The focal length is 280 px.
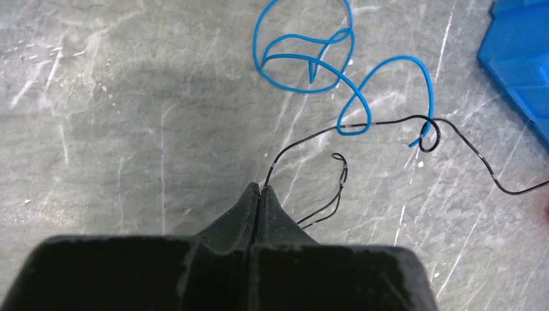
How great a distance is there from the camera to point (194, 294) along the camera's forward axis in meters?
0.037

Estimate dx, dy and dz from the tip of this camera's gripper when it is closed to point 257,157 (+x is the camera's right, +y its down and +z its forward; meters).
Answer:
(-0.005, -0.017, 0.041)

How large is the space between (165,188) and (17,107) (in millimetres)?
79

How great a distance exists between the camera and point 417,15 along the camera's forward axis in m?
0.230

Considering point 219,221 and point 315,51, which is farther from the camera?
point 315,51

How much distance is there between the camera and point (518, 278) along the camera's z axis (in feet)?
1.366

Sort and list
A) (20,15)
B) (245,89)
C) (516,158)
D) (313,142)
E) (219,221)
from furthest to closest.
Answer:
(516,158) → (313,142) → (245,89) → (20,15) → (219,221)

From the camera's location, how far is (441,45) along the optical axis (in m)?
0.249

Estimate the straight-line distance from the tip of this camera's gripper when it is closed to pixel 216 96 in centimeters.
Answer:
6.5

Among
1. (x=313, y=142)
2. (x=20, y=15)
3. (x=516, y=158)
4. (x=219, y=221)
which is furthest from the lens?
(x=516, y=158)

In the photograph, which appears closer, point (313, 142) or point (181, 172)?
point (181, 172)

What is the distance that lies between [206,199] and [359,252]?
0.513 feet

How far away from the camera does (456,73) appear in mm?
265

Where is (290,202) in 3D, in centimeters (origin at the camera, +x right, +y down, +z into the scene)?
(1.2, 3.4, 20.9)

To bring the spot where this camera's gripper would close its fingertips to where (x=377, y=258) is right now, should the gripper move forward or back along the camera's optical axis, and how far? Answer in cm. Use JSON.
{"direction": "back", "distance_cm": 11.7}

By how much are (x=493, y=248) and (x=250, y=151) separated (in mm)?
374

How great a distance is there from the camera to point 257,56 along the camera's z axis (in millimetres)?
177

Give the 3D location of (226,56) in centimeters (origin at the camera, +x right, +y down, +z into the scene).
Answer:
(-2.9, -6.1, 16.9)

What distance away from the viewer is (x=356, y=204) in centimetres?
23.9

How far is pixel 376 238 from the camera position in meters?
0.258

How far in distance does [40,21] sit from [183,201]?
0.114 meters

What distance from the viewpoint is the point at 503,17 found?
264mm

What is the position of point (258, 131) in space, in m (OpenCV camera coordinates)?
(-0.010, -0.017, 0.187)

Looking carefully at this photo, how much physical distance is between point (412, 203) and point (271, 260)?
0.910 ft

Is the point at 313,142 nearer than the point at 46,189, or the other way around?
the point at 46,189

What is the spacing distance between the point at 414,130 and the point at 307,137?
11.5 centimetres

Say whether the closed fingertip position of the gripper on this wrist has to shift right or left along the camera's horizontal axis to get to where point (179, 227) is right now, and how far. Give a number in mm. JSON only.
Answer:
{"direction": "left", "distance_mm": 53}
